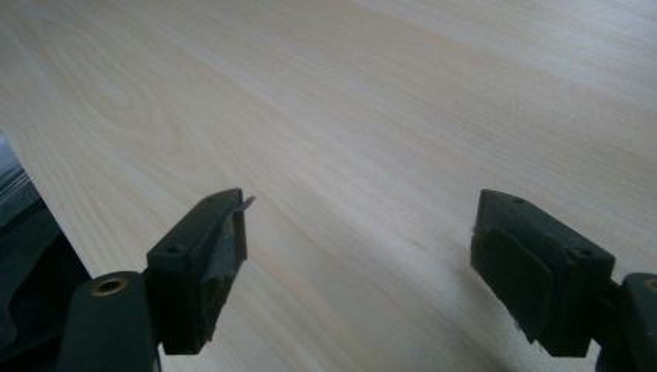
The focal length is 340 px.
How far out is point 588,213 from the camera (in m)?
0.119

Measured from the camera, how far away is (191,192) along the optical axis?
0.158 m

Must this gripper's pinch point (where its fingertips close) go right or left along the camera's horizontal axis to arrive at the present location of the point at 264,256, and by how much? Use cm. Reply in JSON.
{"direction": "left", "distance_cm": 3.5}

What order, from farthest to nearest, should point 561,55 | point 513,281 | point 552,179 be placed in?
point 561,55 > point 552,179 > point 513,281

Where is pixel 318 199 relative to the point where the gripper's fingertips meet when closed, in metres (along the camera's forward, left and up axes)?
(0.030, 0.013, 0.001)

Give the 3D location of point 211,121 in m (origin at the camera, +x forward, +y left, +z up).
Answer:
(0.175, 0.060, 0.033)

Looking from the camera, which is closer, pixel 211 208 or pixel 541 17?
pixel 211 208

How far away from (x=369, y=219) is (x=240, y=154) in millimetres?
70

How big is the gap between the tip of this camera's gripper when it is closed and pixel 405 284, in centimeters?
3.6

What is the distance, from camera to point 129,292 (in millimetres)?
61

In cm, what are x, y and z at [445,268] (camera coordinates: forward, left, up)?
(12.1, -4.2, -3.0)

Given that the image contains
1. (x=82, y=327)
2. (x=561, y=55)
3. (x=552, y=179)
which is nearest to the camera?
(x=82, y=327)

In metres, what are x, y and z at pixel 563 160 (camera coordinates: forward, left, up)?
(0.129, -0.091, 0.010)

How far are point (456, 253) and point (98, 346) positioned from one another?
10.9cm

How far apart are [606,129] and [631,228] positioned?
0.041 m

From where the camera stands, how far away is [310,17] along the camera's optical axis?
19.4 cm

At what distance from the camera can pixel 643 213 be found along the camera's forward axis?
0.115 meters

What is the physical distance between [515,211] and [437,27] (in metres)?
0.127

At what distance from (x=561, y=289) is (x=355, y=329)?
0.070m

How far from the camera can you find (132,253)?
0.492 ft

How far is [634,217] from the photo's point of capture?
11.5 centimetres

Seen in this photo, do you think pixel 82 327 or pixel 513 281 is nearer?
pixel 82 327

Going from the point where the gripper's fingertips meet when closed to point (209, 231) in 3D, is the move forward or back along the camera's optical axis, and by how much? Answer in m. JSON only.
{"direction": "back", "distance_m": 0.039}

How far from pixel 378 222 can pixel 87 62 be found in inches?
8.73

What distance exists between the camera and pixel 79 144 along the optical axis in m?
0.188

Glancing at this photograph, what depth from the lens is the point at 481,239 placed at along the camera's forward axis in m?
0.092

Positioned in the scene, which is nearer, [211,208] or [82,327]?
[82,327]
